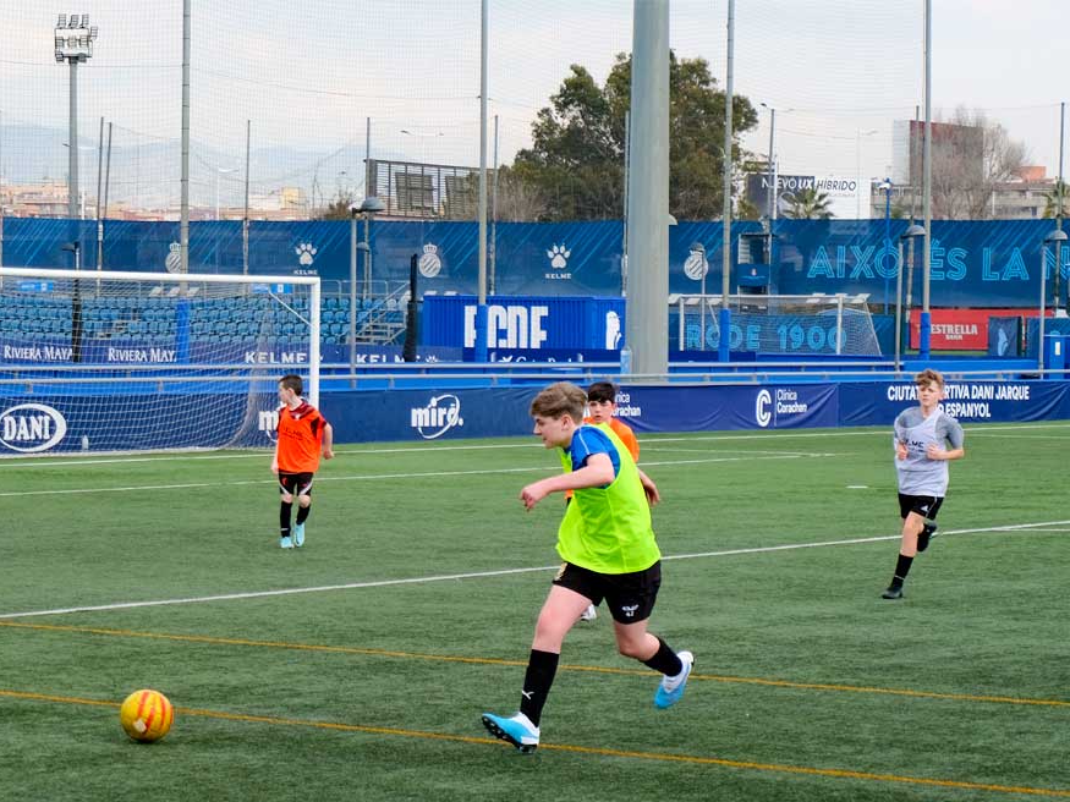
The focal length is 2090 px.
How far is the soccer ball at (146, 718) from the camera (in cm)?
903.9
